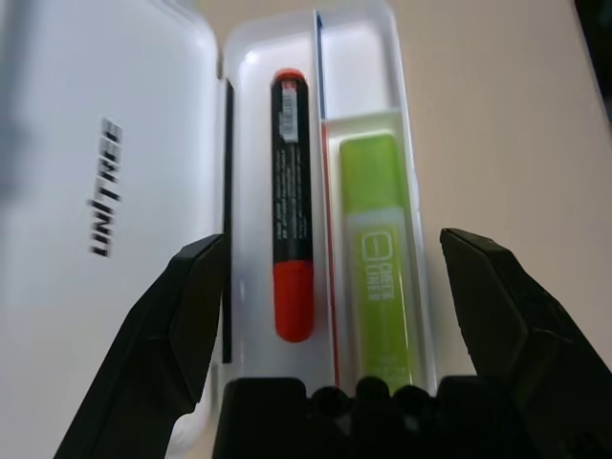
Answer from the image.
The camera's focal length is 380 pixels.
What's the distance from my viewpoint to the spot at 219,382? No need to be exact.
About 16 cm
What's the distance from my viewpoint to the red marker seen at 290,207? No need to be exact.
About 16 cm
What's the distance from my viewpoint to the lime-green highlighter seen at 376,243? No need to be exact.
About 15 cm
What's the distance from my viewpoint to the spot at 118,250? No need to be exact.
About 14 cm
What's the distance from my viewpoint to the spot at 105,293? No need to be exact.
About 13 cm
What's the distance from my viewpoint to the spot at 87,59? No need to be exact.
About 14 cm
